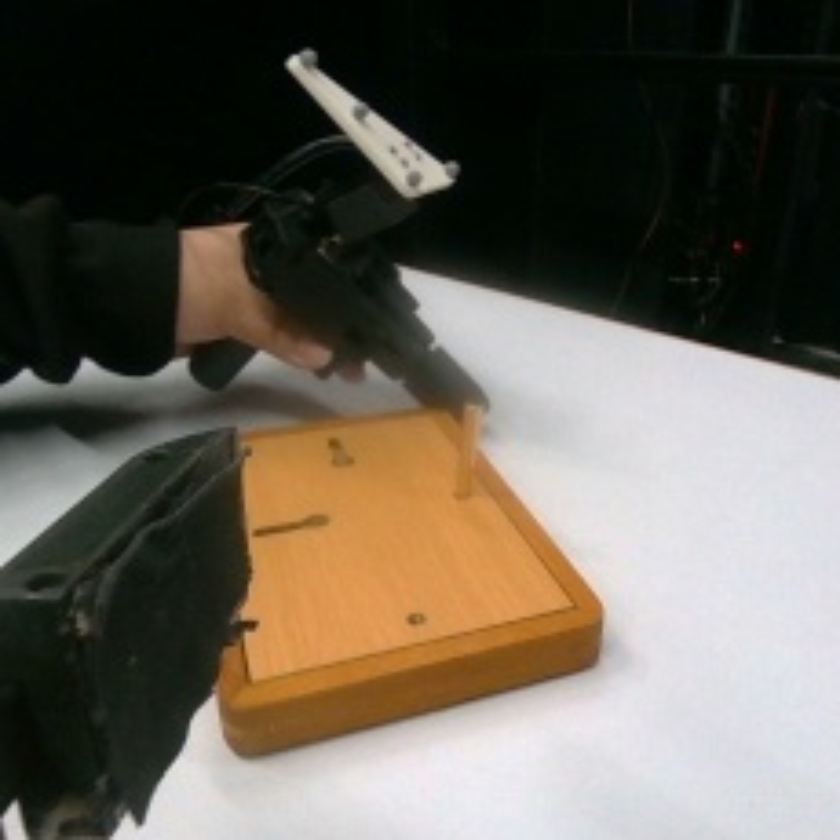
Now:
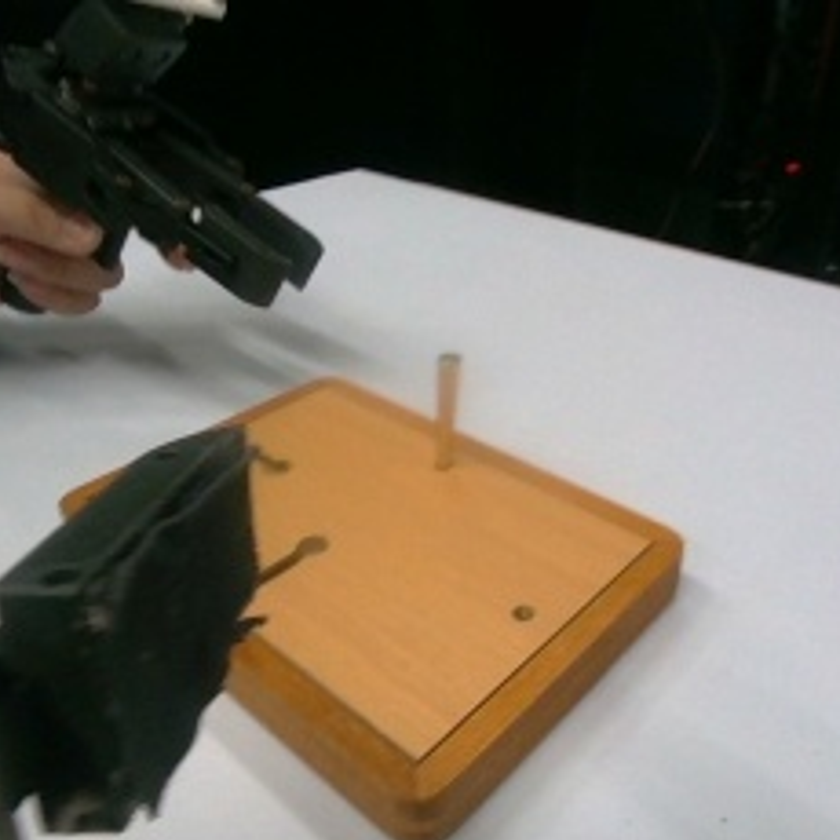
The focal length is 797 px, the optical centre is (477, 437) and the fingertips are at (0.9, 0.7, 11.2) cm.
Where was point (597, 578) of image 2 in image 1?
[497, 616]
